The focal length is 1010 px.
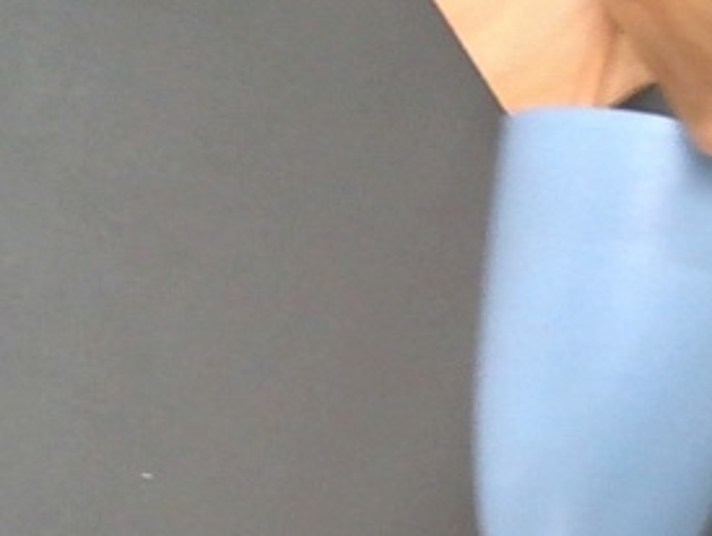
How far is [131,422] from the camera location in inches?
24.86

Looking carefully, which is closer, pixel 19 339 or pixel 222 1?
pixel 222 1

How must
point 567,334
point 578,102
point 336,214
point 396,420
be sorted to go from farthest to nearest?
point 396,420 > point 336,214 > point 578,102 > point 567,334

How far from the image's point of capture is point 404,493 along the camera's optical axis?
0.64m

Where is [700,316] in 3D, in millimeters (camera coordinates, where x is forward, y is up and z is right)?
(215, -10, 76)

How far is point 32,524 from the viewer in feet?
2.20

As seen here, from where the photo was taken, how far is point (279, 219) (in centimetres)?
56.9

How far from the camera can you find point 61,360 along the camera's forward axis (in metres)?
0.62

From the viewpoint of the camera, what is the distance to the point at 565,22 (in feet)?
1.65

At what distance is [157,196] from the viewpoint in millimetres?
571

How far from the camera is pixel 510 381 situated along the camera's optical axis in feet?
0.79

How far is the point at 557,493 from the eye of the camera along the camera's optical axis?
23.2 centimetres

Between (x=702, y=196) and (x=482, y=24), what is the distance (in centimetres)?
31.5

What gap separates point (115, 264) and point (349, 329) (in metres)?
0.13

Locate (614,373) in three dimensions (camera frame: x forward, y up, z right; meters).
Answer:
(0.221, -0.023, 0.058)

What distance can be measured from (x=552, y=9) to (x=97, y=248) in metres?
0.28

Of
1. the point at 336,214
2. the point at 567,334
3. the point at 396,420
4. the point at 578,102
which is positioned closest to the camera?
the point at 567,334

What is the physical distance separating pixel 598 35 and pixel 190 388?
0.31 metres

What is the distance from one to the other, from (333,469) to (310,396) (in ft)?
0.18

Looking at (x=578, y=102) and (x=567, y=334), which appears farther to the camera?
(x=578, y=102)

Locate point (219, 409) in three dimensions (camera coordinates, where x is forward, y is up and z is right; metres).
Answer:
(0.622, -0.087, -0.081)

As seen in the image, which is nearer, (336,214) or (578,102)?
(578,102)

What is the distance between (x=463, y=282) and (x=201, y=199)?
0.490 ft
